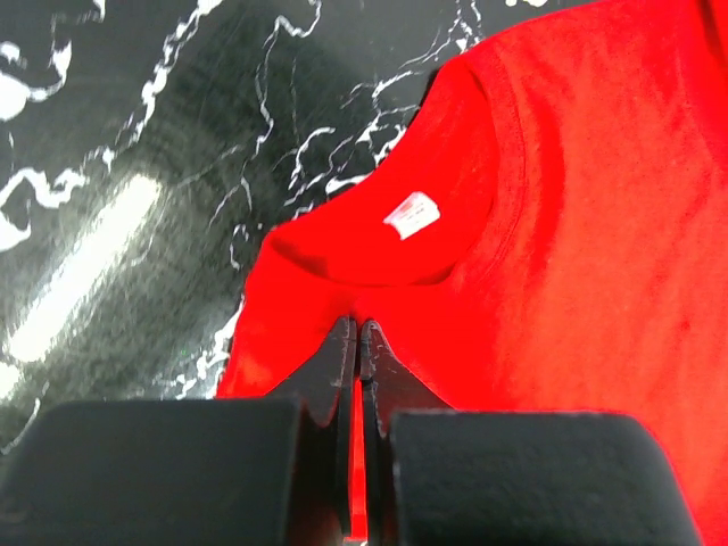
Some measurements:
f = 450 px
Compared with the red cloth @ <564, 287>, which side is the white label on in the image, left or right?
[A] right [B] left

B

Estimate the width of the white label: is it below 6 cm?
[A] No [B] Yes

B

